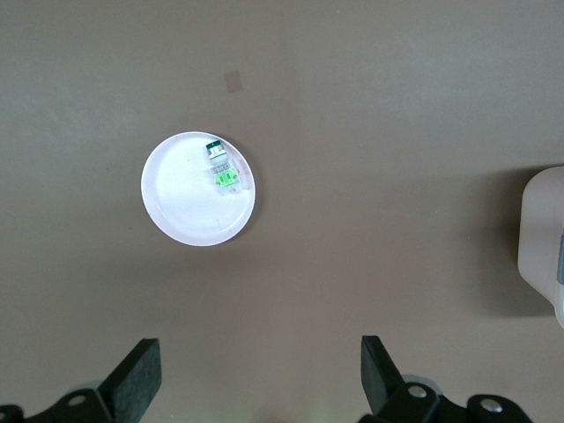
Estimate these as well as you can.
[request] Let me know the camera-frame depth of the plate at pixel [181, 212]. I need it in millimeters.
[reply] I'd estimate 572 millimeters.
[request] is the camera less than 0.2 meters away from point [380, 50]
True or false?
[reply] False.
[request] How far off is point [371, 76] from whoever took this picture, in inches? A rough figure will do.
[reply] 20 inches from the camera.
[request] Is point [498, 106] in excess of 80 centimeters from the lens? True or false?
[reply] False.
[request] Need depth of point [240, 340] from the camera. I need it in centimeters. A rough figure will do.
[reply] Maybe 63 centimeters.
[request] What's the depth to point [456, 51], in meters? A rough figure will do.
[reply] 0.49 meters from the camera.
